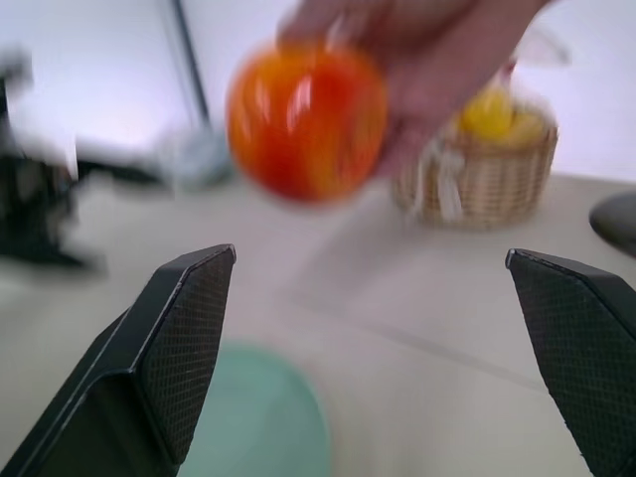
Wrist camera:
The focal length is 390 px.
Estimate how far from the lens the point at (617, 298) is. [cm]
6.8
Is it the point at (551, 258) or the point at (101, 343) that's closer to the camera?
point at (101, 343)
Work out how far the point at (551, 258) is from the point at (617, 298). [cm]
2.2
